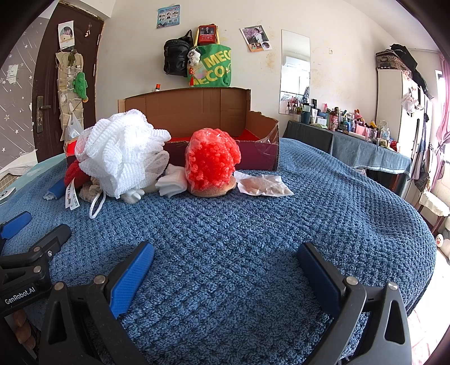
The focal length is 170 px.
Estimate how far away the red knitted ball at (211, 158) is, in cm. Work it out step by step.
True size ≈ 5.1 cm
Edges: (185, 159), (240, 158)
Size in pixels = √((240 − 185)² + (159 − 158)²) = 55 px
Distance from the camera = focal length × true size ÷ size in pixels = 170 × 5.1 ÷ 55 = 15.8 cm
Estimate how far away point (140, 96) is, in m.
0.382
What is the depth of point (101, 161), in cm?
11.5
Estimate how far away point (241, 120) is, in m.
0.434
